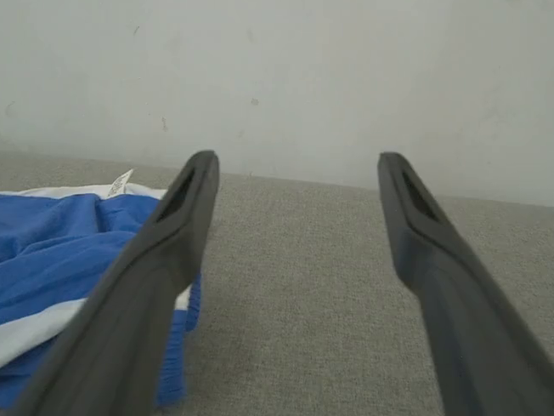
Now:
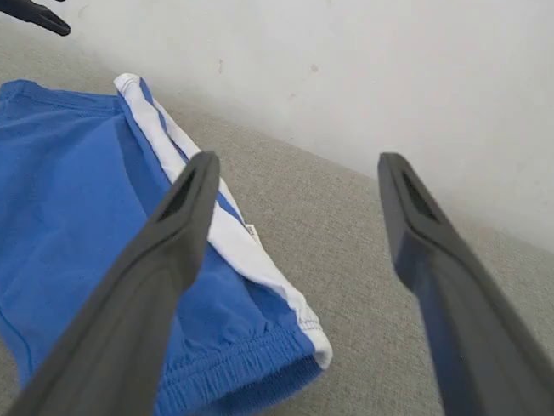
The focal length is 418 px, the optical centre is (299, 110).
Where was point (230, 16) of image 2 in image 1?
[163, 74]
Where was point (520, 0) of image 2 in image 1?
out of view
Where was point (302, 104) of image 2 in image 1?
[252, 138]
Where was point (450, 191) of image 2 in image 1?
hidden
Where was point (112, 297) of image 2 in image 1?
on the gripper
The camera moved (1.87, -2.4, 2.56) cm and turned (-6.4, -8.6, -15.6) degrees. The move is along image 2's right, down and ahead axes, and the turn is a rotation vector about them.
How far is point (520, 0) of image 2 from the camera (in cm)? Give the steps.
In image 1: out of view, so can't triangulate
Estimated depth: about 40.2 cm
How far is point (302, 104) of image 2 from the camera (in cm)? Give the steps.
In image 1: (252, 138)
Lens distortion: small
Without the rotation = (252, 138) rotated by (6.4, 8.6, 15.6) degrees = (315, 87)
Shift in y = 87 - 104 = -17 px
Pixels from centre = 87 - 110 = -23 px
Depth = (focal length * move down - pixels from centre * move ahead) / shift = (418 * (-2.4) - (-23) * 2.56) / (-17) = (-1003.2 - (-58.88)) / (-17) = -944.32 / (-17) = 55.5 cm
